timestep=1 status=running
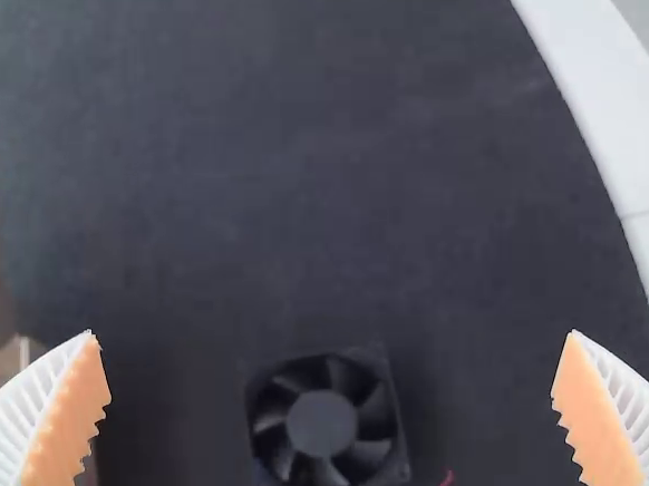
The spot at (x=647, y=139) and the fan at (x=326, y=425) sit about 35.8 centimeters from each other.
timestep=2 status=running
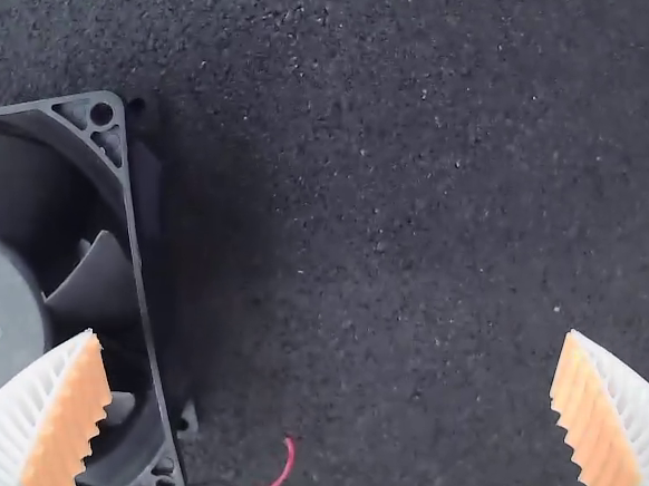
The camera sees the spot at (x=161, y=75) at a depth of 13.7 centimeters.
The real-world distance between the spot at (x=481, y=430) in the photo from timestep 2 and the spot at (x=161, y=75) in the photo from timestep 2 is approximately 12.9 centimeters.
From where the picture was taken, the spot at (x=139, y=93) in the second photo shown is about 13.7 centimeters away.
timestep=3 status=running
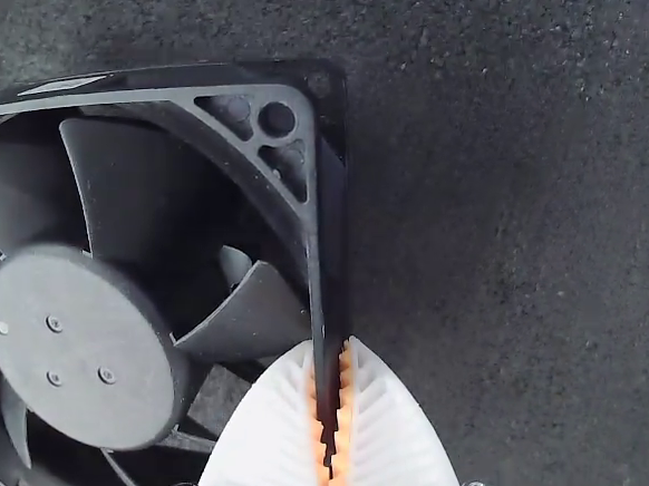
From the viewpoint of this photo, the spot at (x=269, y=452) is 10.9 centimeters away.
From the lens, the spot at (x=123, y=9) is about 12.7 centimeters away.
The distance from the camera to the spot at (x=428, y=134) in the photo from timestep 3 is 12.7 centimeters.
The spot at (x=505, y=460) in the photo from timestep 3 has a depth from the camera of 16.0 centimeters.
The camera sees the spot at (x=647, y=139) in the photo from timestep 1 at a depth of 45.6 centimeters.
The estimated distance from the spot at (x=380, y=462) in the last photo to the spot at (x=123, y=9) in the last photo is 11.3 centimeters.
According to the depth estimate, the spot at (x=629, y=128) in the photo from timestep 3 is 11.8 centimeters from the camera.
